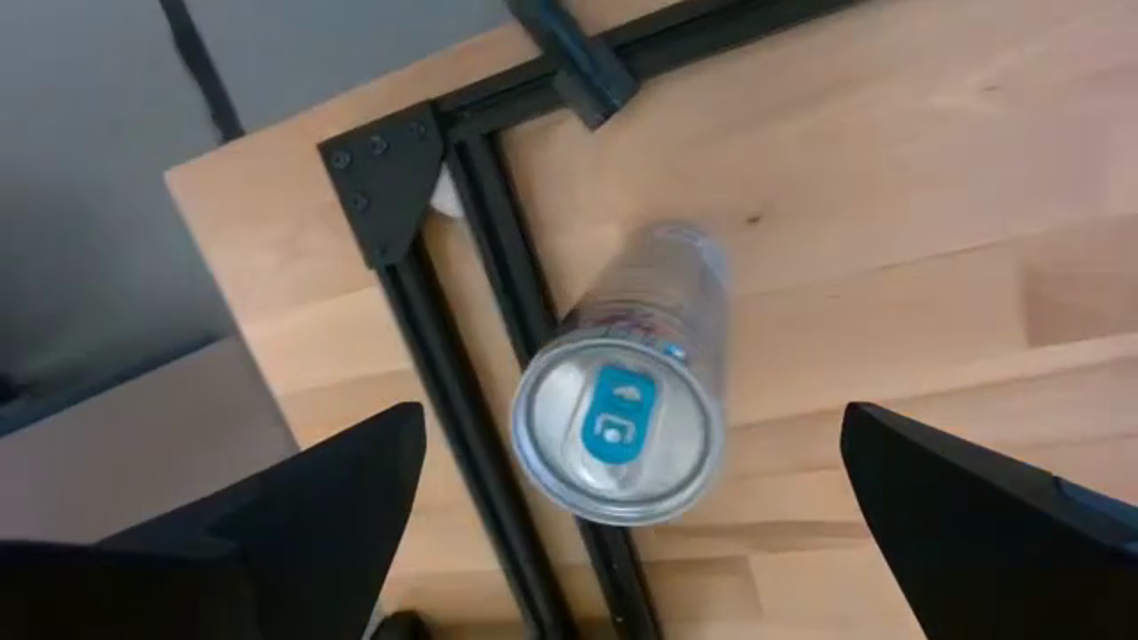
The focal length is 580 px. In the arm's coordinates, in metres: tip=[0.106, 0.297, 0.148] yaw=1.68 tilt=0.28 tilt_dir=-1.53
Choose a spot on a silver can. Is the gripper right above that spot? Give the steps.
Silver can: at (617, 402)
Going straight down, the gripper lands at: (648, 374)
Offset right in the picture ≈ -0.007 m
Offset up in the picture ≈ -0.007 m
Picture right, in the arm's axes = (cos(yaw), sin(yaw)) = (cos(1.68), sin(1.68)) = (-0.109, 0.994)
Picture up, in the arm's axes = (-sin(yaw), cos(yaw)) = (-0.994, -0.109)
Move = offset right × picture right + offset up × picture up = -0.007 × (-0.109, 0.994) + (-0.007) × (-0.994, -0.109) = (0.008, -0.006) m
Target = tip + move = (0.106, 0.297) + (0.008, -0.006) = (0.114, 0.291) m
Distance to move = √(0.008² + (-0.006)²) = 0.010 m
Lined up (within 0.02 m)? 0.010 < 0.02, so yes
